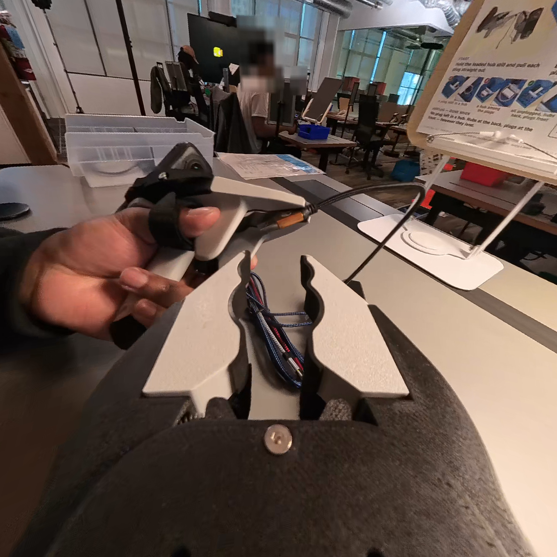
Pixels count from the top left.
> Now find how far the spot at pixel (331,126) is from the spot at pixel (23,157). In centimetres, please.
around 488.3cm
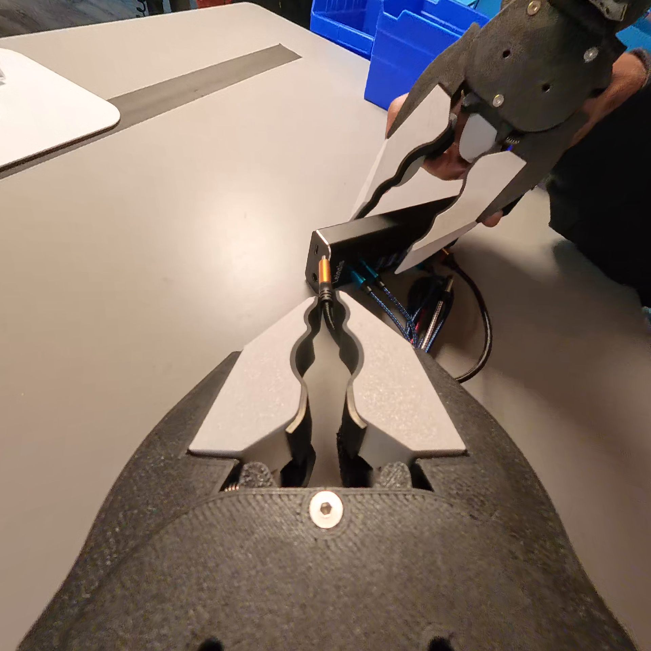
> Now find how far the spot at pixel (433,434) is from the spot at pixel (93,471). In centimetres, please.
around 16.5cm
